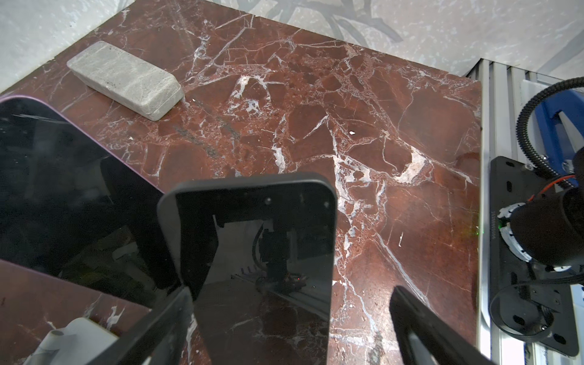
> If the photo were cut along a vertical line running between the purple-edged phone at [63, 196] and the dark phone at [252, 252], which piece would hold the purple-edged phone at [63, 196], the right or left one?
left
> Sliding the purple-edged phone at [63, 196] toward the dark phone at [252, 252]? Push it right or left, as the camera sees it?
right
